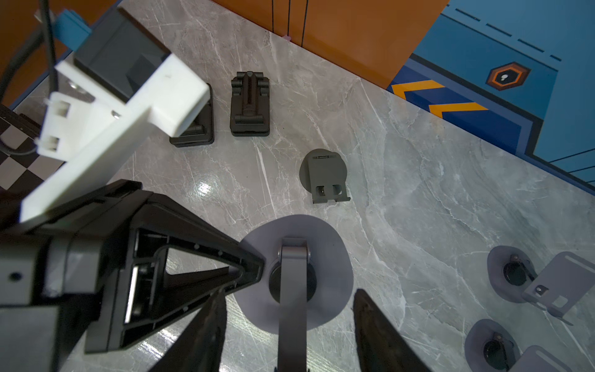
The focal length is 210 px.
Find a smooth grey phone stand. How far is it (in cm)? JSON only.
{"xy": [323, 169], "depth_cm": 35.6}
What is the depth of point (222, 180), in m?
0.362
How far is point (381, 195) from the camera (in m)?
0.374
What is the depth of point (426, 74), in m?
0.379
